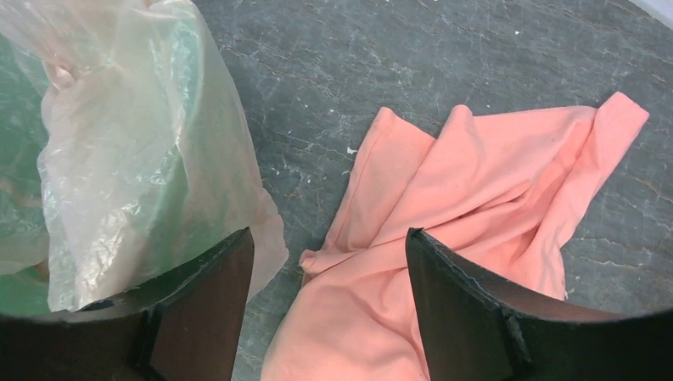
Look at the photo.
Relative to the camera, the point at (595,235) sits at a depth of 0.368 meters.
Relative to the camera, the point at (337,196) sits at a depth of 0.357 meters.
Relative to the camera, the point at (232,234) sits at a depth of 0.131 meters.
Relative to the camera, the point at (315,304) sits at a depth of 0.308 meters.
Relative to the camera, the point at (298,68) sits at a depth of 0.380 meters.
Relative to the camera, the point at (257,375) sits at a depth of 0.320 meters.
